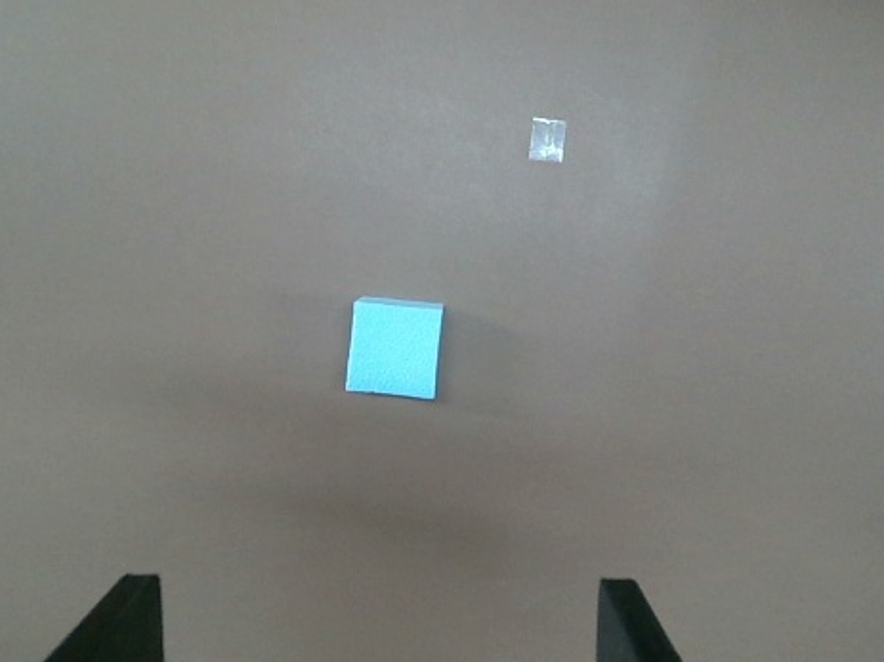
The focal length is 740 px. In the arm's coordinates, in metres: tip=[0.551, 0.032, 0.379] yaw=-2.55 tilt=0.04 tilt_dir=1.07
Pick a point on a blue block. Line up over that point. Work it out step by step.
Blue block: pixel (396, 350)
Going straight down, the gripper lands at: (430, 354)
Error right in the picture ≈ -0.024 m
Error up in the picture ≈ 0.004 m
Picture right, in the arm's axes = (cos(yaw), sin(yaw)) = (cos(-2.55), sin(-2.55)) = (-0.830, -0.558)
Picture up, in the arm's axes = (-sin(yaw), cos(yaw)) = (0.558, -0.830)
Move = error right · picture right + error up · picture up = -0.024 · (-0.830, -0.558) + 0.004 · (0.558, -0.830) = (0.022, 0.010) m
Target = tip + move = (0.551, 0.032) + (0.022, 0.010) = (0.573, 0.042) m
Distance to move = √(0.022² + 0.010²) = 0.024 m
Already lined up (within 0.02 m)? 0.024 ≥ 0.02, so no
